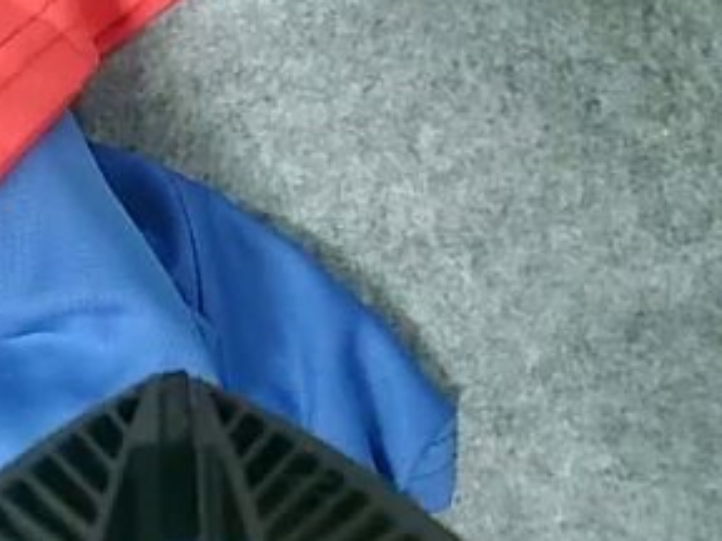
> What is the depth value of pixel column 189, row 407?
About 121 millimetres
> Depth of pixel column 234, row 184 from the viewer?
About 272 millimetres
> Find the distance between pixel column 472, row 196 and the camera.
About 270 millimetres
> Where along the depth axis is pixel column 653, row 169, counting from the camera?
About 268 millimetres
